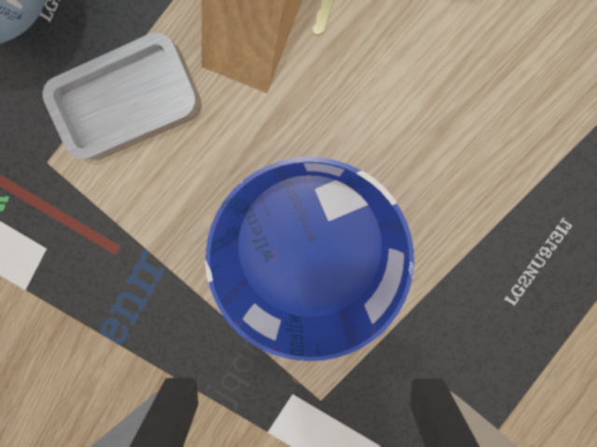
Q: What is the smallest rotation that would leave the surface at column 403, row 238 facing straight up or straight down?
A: Roughly 87 degrees
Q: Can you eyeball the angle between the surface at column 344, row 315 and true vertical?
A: Roughly 17 degrees
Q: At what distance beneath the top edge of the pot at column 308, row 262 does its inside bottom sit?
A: Roughly 5 centimetres
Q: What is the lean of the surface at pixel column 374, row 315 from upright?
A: Roughly 6 degrees
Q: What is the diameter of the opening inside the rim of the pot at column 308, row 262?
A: Roughly 12 centimetres
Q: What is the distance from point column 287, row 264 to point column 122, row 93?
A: Roughly 17 centimetres
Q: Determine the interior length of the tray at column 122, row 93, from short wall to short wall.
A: Roughly 8 centimetres
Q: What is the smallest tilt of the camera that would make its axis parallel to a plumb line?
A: Roughly 7 degrees
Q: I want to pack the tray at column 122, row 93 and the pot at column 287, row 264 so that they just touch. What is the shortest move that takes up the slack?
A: Roughly 6 centimetres
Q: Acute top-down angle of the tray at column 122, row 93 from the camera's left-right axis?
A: Roughly 22 degrees
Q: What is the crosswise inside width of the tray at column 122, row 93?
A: Roughly 4 centimetres
